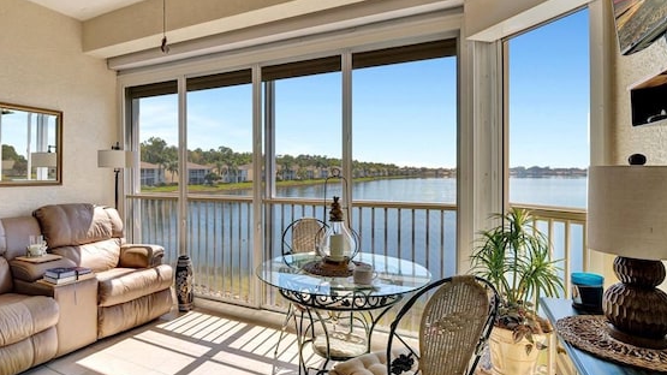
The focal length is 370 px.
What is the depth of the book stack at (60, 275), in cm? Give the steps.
Opposite edges: (43, 279), (77, 275)
Physical size ≈ 26.9 cm
Apparent size = √((77 - 43)² + (279 - 275)²) = 34 px
Depth = focal length × physical size / apparent size = 370 × 26.9 / 34 = 292.7 cm
